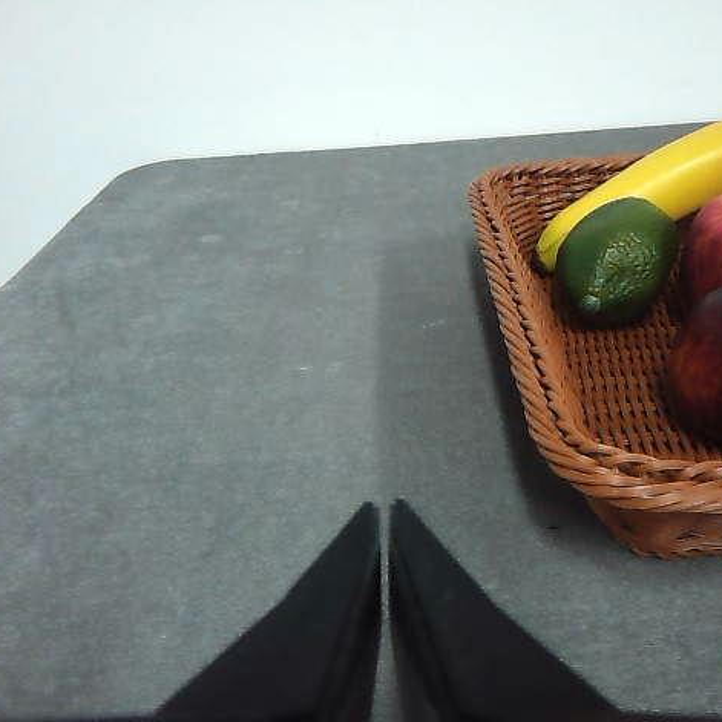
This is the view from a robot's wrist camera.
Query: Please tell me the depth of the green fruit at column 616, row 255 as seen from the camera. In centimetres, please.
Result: 33.9 cm.
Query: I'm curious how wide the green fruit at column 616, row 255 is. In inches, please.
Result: 2.1 in.
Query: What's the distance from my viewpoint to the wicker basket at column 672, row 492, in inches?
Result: 8.0 in.
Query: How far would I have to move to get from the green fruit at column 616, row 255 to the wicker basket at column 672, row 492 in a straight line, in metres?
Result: 0.164 m.
